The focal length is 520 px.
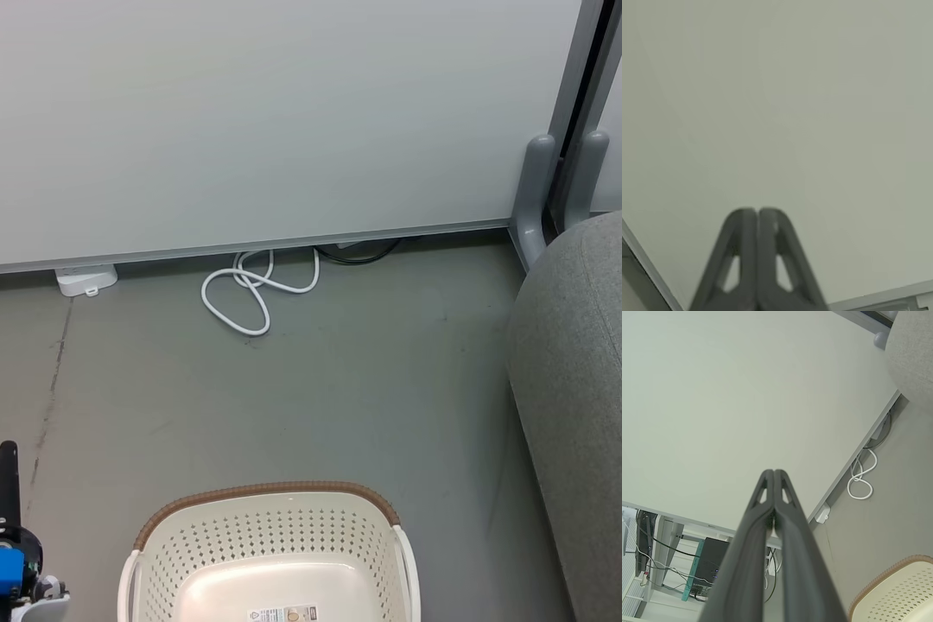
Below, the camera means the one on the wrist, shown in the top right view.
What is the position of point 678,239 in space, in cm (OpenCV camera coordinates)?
(-16.9, 14.3, 86.6)

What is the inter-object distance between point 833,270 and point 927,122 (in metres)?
0.30

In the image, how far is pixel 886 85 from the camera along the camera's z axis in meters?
0.71

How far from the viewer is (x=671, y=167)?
0.80 metres

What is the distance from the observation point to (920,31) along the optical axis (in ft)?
2.22

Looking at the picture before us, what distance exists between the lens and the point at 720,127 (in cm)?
76.1

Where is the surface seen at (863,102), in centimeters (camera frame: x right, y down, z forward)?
(12.0, -7.4, 72.7)

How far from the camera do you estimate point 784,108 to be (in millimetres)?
740

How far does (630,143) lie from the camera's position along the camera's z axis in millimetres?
784

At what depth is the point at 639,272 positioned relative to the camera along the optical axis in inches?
39.08

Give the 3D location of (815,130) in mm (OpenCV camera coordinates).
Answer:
(56, -36, 753)

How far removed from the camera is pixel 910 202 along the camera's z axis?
0.80 metres

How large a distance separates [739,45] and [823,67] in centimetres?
11.7

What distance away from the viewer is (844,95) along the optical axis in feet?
2.38
